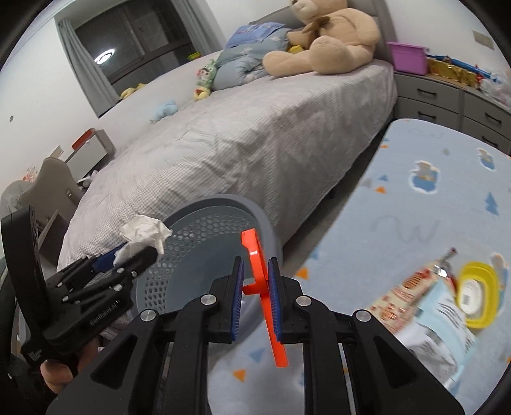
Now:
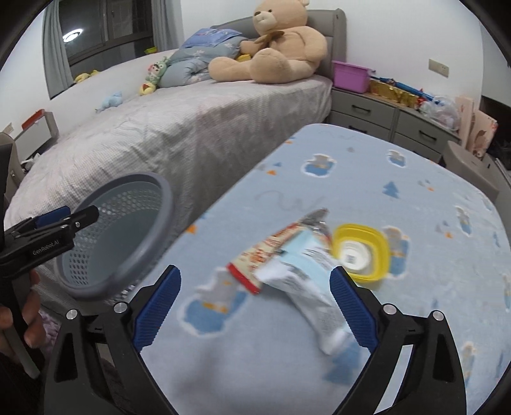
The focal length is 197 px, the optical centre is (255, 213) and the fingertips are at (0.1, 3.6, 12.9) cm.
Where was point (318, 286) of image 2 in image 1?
[448, 347]
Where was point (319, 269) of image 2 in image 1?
[452, 329]
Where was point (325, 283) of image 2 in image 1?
[456, 344]
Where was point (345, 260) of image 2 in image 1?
[462, 301]
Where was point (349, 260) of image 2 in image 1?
[465, 301]
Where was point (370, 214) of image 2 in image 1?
[479, 240]
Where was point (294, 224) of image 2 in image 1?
[425, 270]
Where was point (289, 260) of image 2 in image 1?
[425, 321]
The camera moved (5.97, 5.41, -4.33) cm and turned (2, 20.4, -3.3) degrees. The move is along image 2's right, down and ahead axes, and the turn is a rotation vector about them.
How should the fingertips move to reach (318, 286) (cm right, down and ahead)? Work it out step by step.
Match in image 1: (448, 347)
Lens distortion: too large to triangulate
Depth by eye ≈ 15.5 cm
Right of the camera ≈ 5.4 cm
Down from the camera ≈ 6.2 cm
Offset = (right, down, depth) - fingertips = (5.4, 6.2, 15.5) - (0.1, 3.6, 12.9) = (5.3, 2.6, 2.6) cm
If I closed now, would that point be between the fingertips? no
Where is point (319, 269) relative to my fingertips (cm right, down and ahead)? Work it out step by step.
Match in image 1: (452, 329)
Lens distortion: too large to triangulate
Depth by eye ≈ 16.3 cm
Right of the camera ≈ 5.6 cm
Down from the camera ≈ 4.9 cm
Offset = (right, down, depth) - fingertips = (5.6, 4.9, 16.3) - (0.1, 3.6, 12.9) = (5.5, 1.3, 3.4) cm
If I closed now, would that point be between the fingertips? no
